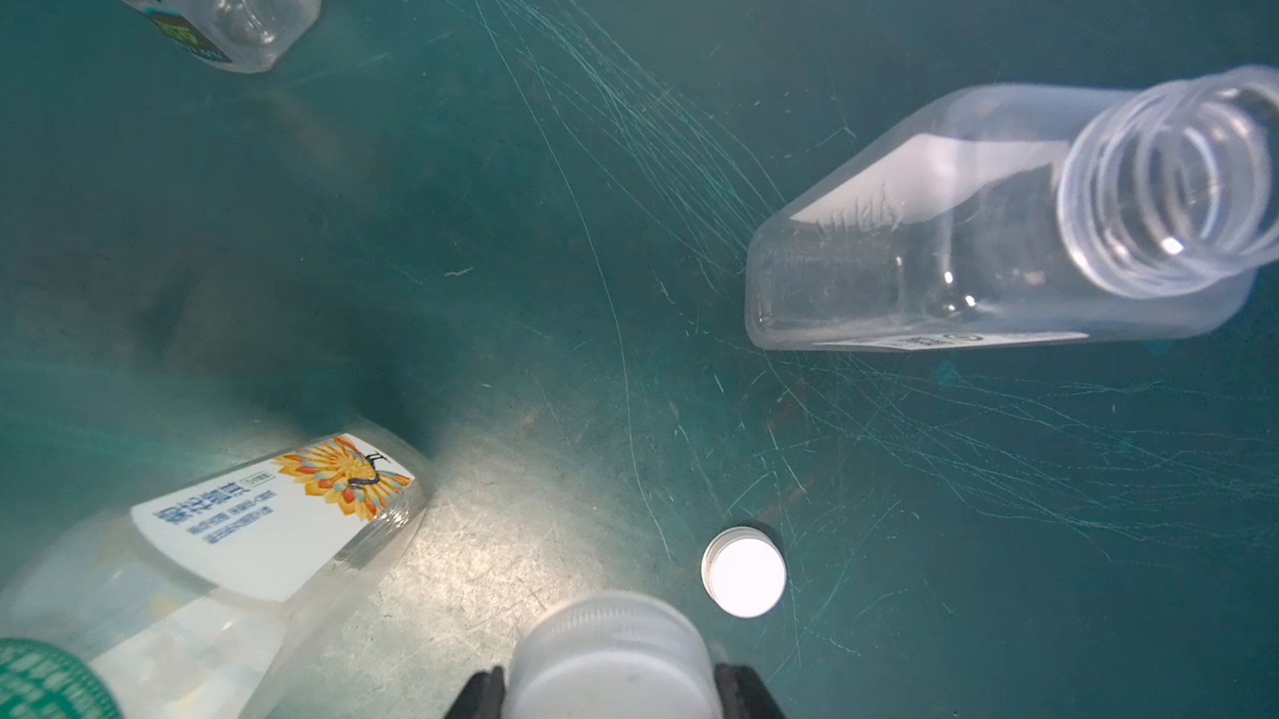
[request] is the small cap at (x=746, y=576) left or right of the white label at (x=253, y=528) in this picture?
(A) left (B) right
[reply] (B) right
[request] Is the small cap at (x=746, y=576) wider than 70 mm across?
(A) No (B) Yes
[reply] (A) No
[request] If the robot picked up the white label and set it down at the small cap at (x=746, y=576), would the object move farther from the camera or closer to the camera?
(A) closer (B) farther
[reply] (B) farther
